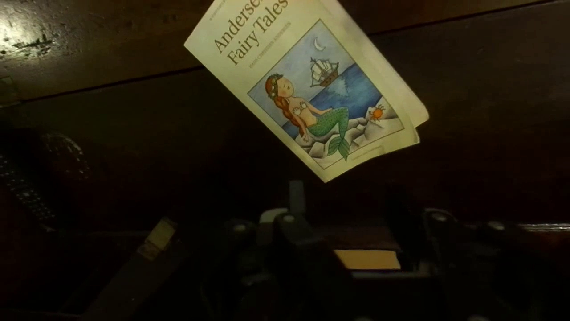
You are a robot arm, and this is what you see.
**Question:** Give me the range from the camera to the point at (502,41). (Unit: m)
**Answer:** 0.270 metres.

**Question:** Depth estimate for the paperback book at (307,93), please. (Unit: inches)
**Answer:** 12.1 inches.

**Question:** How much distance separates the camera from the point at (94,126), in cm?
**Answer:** 42.5 centimetres.

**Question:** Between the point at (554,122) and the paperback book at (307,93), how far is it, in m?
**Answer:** 0.222 metres.

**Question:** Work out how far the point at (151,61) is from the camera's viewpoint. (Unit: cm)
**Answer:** 35.8 centimetres.

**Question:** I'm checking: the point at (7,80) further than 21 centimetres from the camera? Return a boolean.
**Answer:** True

